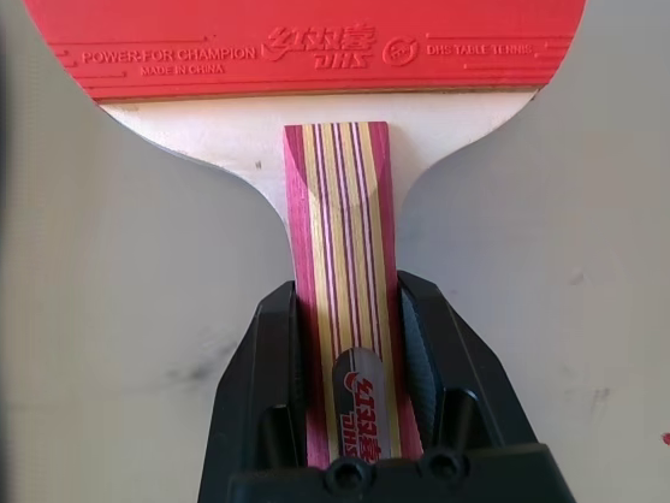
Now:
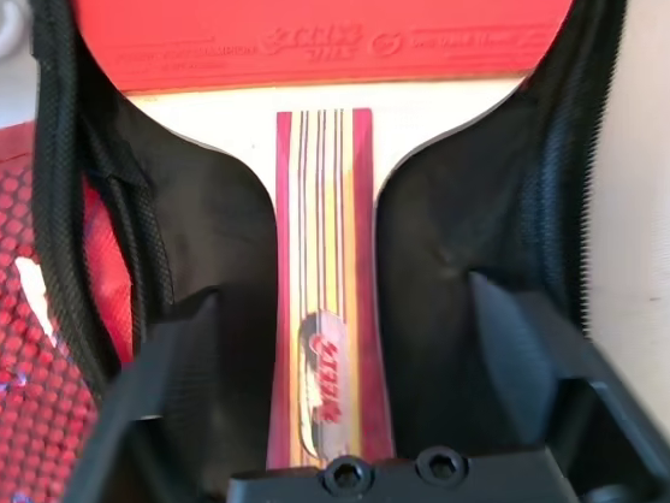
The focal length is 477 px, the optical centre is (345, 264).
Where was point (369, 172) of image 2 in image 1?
moved
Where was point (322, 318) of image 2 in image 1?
moved
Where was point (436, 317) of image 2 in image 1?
out of view
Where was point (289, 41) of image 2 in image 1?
moved
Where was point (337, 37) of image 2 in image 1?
moved
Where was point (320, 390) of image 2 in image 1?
moved
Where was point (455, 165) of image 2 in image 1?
out of view
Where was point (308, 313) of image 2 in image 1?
moved
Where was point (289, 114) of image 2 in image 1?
moved
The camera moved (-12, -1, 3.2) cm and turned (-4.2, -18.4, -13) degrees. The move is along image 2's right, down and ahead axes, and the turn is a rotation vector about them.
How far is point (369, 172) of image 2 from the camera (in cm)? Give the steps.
In image 1: it moved, so can't triangulate
Depth ≈ 11.6 cm
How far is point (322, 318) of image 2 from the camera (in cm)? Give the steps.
In image 1: it moved, so can't triangulate
Depth ≈ 11.3 cm
